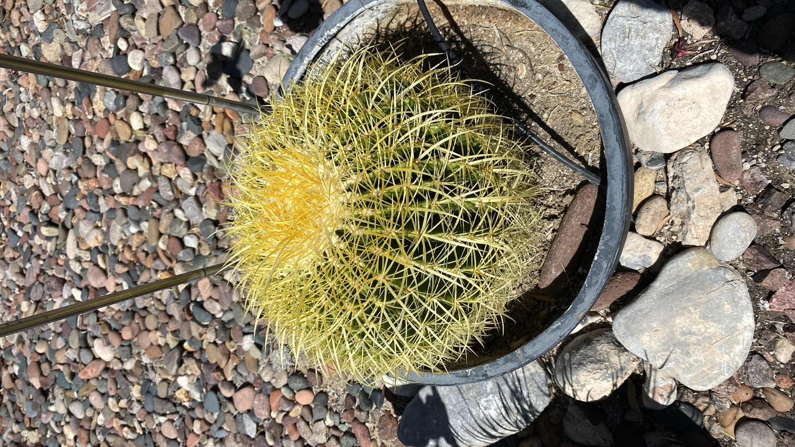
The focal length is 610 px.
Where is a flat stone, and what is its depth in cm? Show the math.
Position in the image: (691, 320)
Endpoints: (634, 352), (746, 289)
Size in the image = sqrt((746 - 634)**2 + (352 - 289)**2) = 129 px
True size ~ 12.4 cm
Depth = focal length * true size / size in the image = 610 * 12.4 / 129 = 58.6 cm
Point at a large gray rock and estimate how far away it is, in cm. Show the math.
Position in the image: (475, 409)
Endpoints: (397, 432), (550, 389)
Size in the image = sqrt((550 - 397)**2 + (432 - 389)**2) = 159 px
True size ~ 18.3 cm
Depth = focal length * true size / size in the image = 610 * 18.3 / 159 = 70.2 cm
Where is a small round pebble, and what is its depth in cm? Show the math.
Position in the image: (732, 235)
Endpoints: (715, 256), (750, 215)
Size in the image = sqrt((750 - 715)**2 + (256 - 215)**2) = 54 px
True size ~ 5.1 cm
Depth = focal length * true size / size in the image = 610 * 5.1 / 54 = 57.6 cm
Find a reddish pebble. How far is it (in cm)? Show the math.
Position in the image: (568, 241)
Endpoints: (548, 290), (591, 184)
Size in the image = sqrt((591 - 548)**2 + (290 - 184)**2) = 114 px
True size ~ 11.3 cm
Depth = focal length * true size / size in the image = 610 * 11.3 / 114 = 60.5 cm
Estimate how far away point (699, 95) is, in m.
0.57
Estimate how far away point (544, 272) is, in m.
0.62
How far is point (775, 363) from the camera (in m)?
0.57
